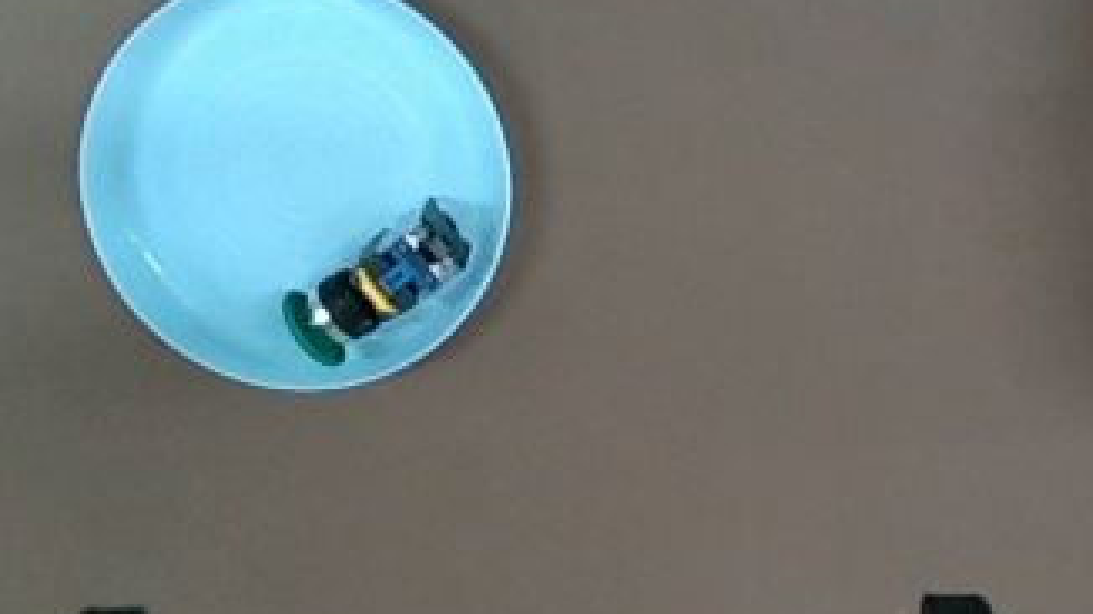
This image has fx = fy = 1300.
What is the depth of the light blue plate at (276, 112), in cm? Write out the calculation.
Real span ~ 18.2 cm
Edge pixels: (82, 181), (511, 181)
Span in pixels = 511 - 82 = 429 px
Distance from the camera = focal length * real span / span in pixels = 1300 * 18.2 / 429 = 55.2 cm
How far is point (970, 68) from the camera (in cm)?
56.2
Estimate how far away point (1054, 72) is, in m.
0.562
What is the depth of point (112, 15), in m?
0.561
